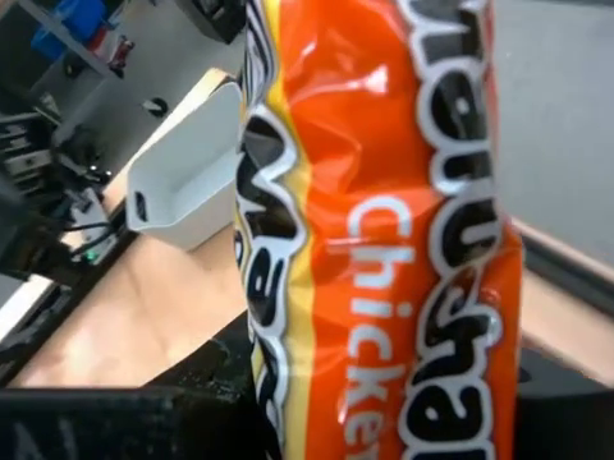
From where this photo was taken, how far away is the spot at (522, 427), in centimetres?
Approximately 5.4 centimetres
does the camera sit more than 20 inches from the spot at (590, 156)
Yes
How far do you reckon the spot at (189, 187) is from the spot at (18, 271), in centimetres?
Approximately 24.8 centimetres
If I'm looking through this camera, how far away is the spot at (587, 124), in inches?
Approximately 48.7 inches
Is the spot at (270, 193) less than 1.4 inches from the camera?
No
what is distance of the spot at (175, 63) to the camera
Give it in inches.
Approximately 114.6 inches
